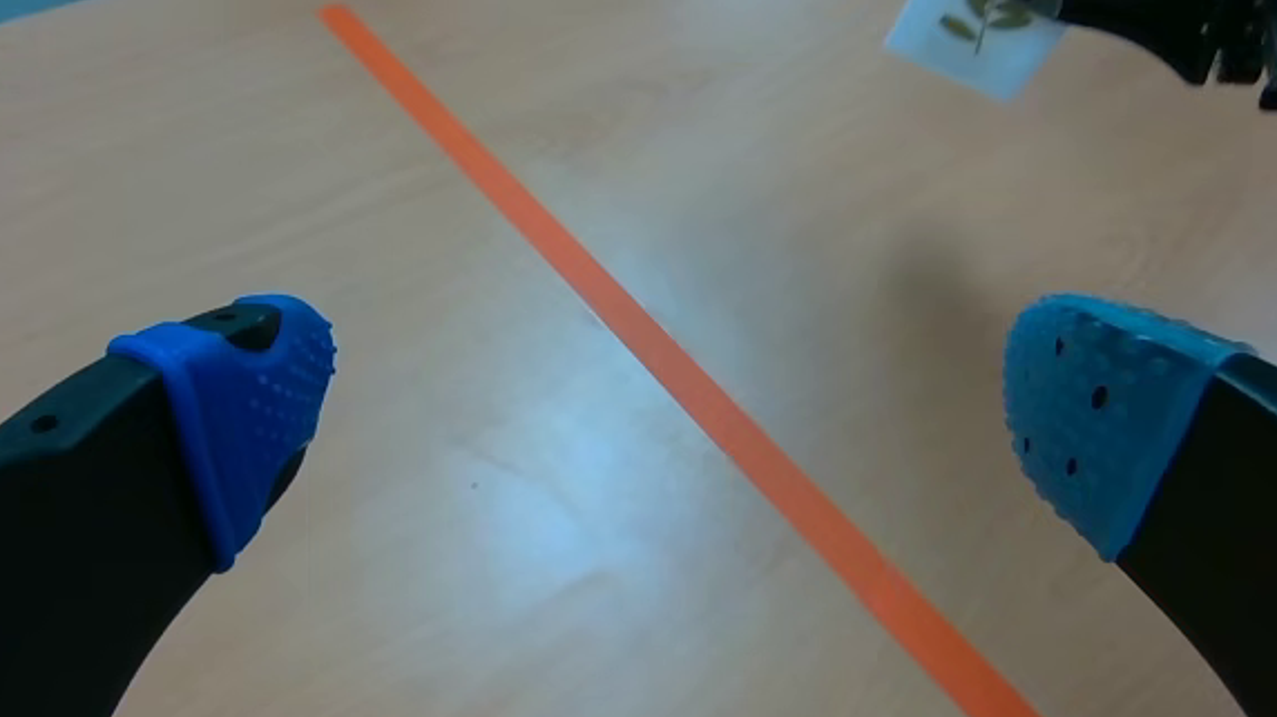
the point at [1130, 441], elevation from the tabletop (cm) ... 23
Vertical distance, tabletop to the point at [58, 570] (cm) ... 23
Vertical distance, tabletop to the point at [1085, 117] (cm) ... 0
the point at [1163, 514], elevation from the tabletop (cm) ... 22
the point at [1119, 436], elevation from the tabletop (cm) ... 22
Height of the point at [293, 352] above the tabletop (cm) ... 22
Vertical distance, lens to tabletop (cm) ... 30
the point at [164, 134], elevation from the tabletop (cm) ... 0
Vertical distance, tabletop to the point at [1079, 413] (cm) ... 22
